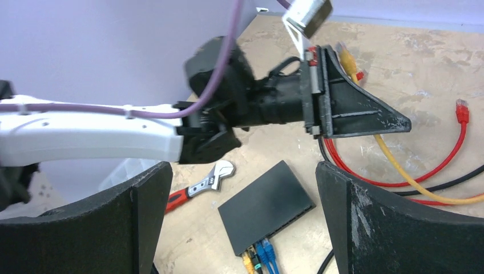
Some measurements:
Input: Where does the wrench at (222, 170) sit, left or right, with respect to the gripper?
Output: left
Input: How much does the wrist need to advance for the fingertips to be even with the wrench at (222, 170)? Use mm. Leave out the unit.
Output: 237
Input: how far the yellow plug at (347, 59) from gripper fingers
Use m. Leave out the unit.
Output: 0.212
